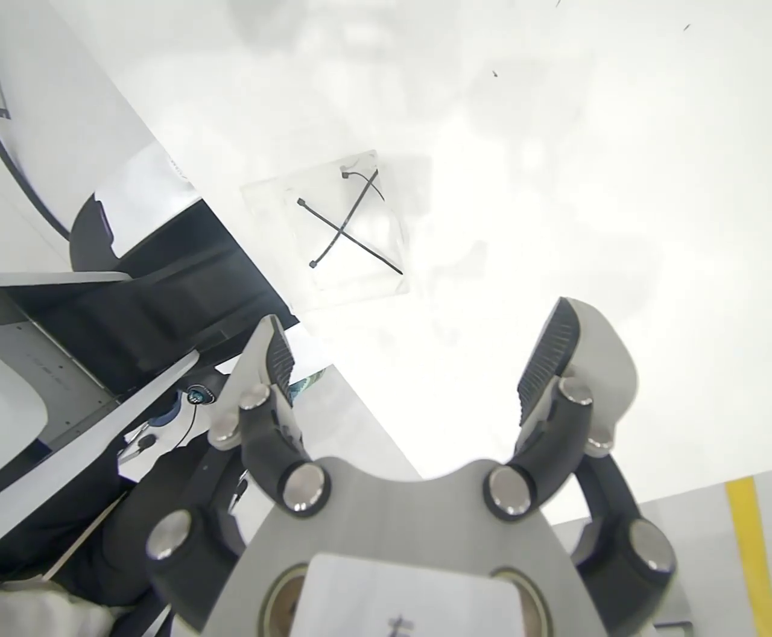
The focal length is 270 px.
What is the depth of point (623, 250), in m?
0.206
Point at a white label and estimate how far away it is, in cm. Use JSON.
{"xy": [350, 596], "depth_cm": 4.4}
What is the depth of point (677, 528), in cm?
121.2
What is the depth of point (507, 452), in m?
0.287
